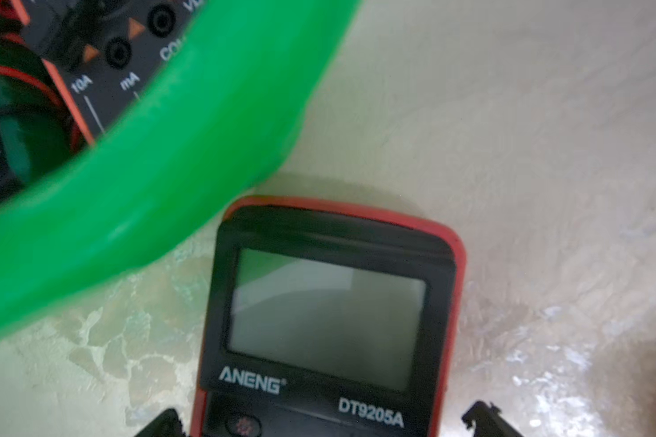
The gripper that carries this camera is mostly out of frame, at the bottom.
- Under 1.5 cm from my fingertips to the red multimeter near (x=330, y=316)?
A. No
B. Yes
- A
